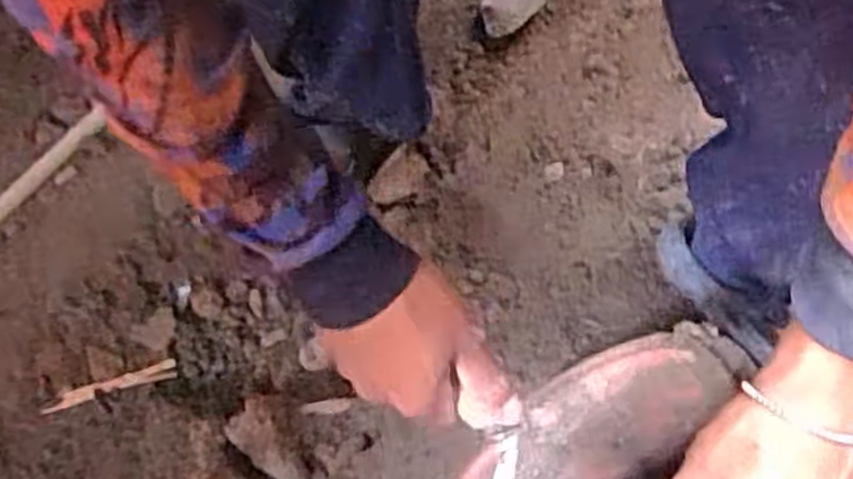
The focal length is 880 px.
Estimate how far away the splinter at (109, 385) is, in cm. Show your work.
Opposite edges: (41, 410), (177, 367)
Actual size ≈ 16.2 cm
Apparent size = sqrt((177 - 41)^2 + (410 - 367)^2) = 143 px
Distance = focal length * actual size / apparent size = 880 * 16.2 / 143 = 99.7 cm
